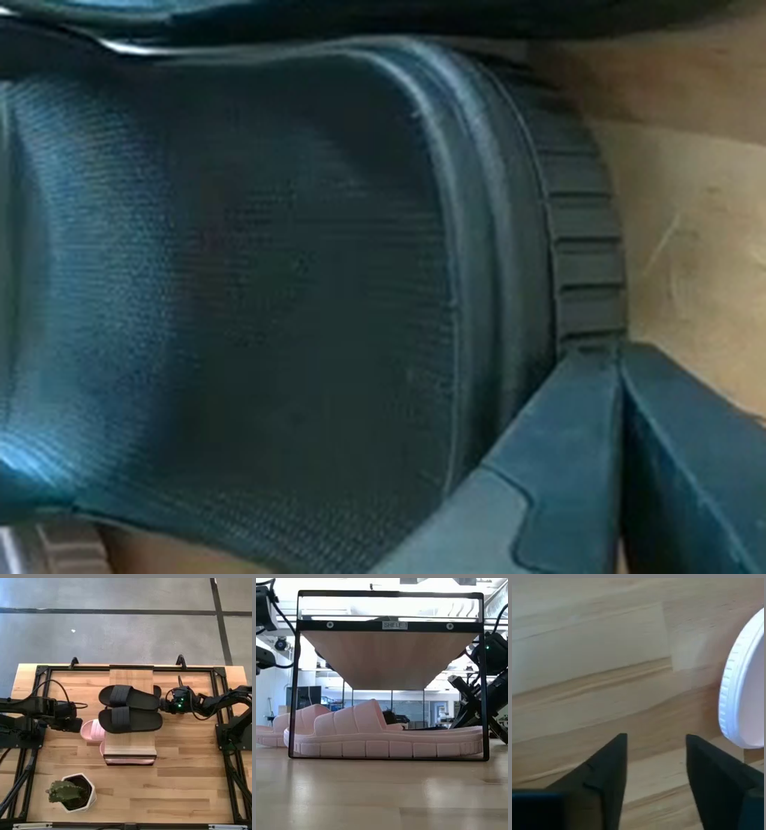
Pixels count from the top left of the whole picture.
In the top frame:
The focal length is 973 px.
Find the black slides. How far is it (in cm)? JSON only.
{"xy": [186, 309], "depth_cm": 16.0}
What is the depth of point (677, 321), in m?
0.118
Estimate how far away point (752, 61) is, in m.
0.113
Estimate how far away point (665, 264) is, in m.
0.120
